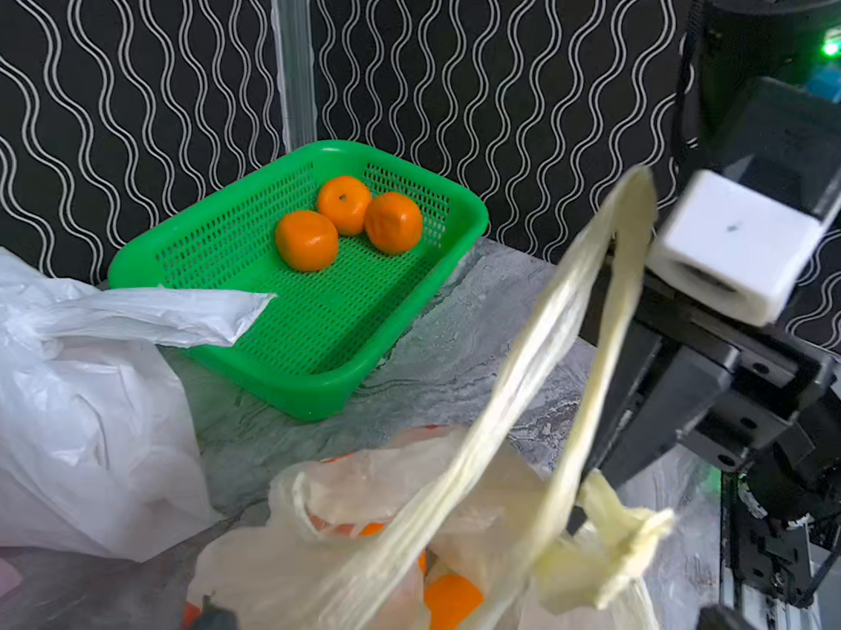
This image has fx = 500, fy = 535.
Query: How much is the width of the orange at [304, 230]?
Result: 7.4 centimeters
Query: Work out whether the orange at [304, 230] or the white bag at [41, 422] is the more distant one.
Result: the orange
